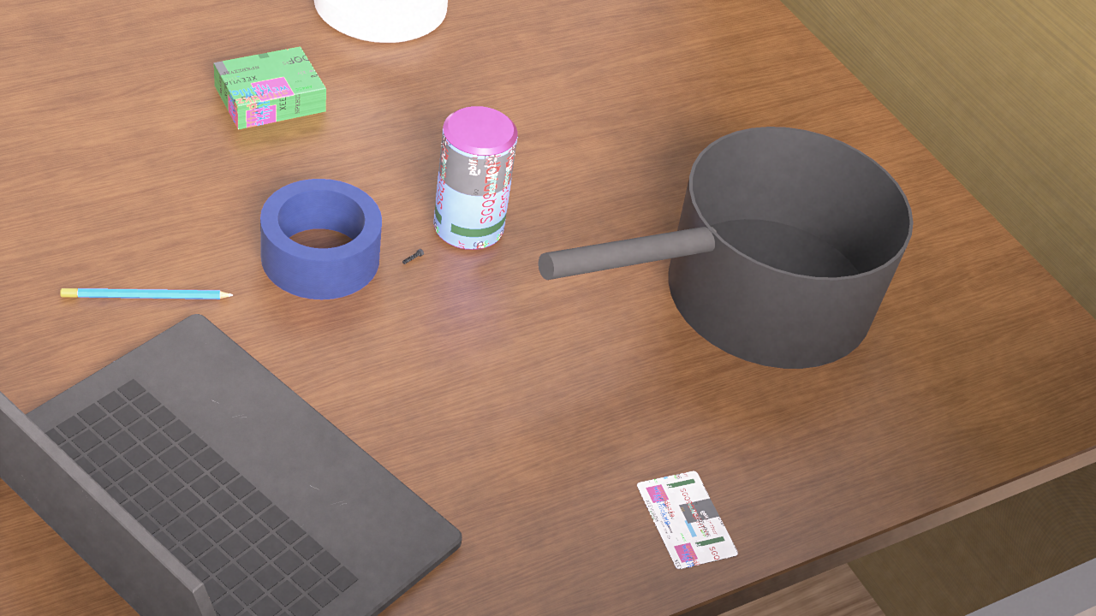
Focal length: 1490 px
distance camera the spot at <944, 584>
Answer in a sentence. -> The camera sees the spot at <944, 584> at a depth of 1.83 m.
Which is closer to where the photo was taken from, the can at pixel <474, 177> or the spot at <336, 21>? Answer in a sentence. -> In the comparison between the can at pixel <474, 177> and the spot at <336, 21>, the closer to the camera is the can at pixel <474, 177>.
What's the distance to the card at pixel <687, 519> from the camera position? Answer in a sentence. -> The distance between the lens and the card at pixel <687, 519> is 1.19 m.
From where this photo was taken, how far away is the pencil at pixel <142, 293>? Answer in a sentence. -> In this image, the depth of the pencil at pixel <142, 293> is roughly 1.28 m.
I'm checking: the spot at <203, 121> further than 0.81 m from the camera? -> yes
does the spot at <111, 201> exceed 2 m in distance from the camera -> no
